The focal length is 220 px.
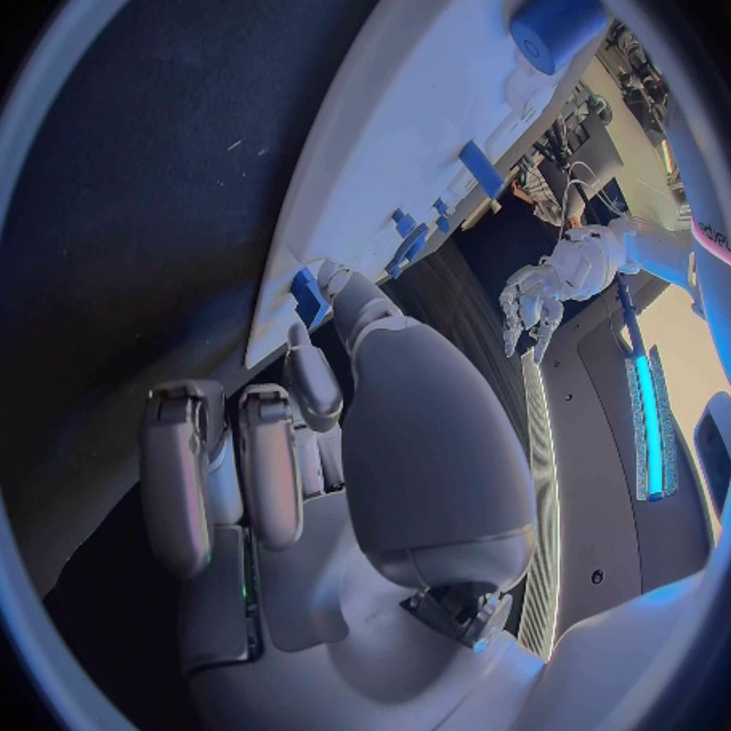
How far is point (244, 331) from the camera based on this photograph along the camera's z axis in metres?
0.135

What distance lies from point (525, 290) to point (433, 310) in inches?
36.85

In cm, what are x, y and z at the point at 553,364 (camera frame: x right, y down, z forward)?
(231.5, -0.4, 206.4)

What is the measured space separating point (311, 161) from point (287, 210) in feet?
0.072

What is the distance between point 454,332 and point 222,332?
1.364 meters

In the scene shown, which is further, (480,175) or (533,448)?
(533,448)

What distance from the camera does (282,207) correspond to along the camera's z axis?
8.2 centimetres

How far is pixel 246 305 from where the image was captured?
0.116 meters

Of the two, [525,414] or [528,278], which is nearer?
[528,278]

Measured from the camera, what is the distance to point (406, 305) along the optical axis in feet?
3.330

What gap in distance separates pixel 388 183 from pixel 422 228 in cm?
19.3

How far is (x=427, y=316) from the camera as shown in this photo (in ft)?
3.669

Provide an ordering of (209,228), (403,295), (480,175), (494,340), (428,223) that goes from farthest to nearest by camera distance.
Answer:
(494,340)
(403,295)
(428,223)
(480,175)
(209,228)

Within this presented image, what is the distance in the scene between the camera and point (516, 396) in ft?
6.151

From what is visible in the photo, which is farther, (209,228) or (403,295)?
(403,295)

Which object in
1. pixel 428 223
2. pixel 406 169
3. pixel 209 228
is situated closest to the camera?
pixel 209 228

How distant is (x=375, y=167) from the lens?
7.6cm

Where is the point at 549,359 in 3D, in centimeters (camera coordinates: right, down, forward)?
(235.8, -5.4, 218.9)

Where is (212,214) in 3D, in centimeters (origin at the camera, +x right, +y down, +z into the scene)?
(-5.4, -4.3, 5.7)

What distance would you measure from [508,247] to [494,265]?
0.242 metres

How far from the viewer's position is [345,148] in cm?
6.0

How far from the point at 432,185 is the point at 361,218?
8.2cm

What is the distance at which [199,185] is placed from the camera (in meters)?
0.045
